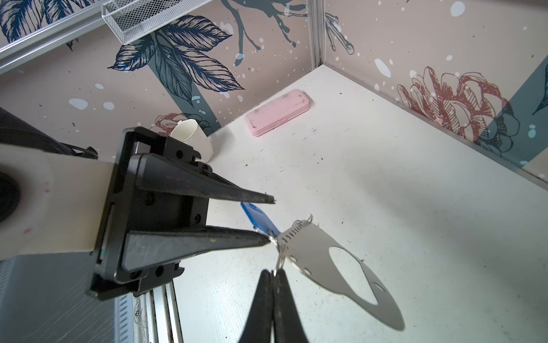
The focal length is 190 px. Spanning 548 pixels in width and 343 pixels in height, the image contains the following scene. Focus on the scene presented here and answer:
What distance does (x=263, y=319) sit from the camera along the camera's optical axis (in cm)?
6.5

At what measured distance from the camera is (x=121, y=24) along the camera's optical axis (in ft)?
1.34

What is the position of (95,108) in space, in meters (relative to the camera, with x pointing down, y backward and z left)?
(-0.156, -0.533, 0.492)

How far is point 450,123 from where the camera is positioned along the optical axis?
0.47 metres

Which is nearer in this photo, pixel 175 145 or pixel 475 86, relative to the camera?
pixel 175 145

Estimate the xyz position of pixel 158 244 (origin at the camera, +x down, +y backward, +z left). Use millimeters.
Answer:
(40, -110, 65)

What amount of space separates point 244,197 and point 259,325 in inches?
2.48

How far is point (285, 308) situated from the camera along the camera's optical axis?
0.07 meters

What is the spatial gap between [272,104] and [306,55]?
0.28 metres

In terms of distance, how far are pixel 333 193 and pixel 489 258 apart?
0.27 meters

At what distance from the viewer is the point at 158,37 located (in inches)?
19.92

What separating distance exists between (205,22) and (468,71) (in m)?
0.64

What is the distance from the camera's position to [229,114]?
743 mm

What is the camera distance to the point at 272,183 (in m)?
0.51

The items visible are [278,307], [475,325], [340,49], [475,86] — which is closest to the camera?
[278,307]

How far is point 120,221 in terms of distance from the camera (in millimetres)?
113

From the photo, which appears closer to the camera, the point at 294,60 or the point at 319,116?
the point at 319,116
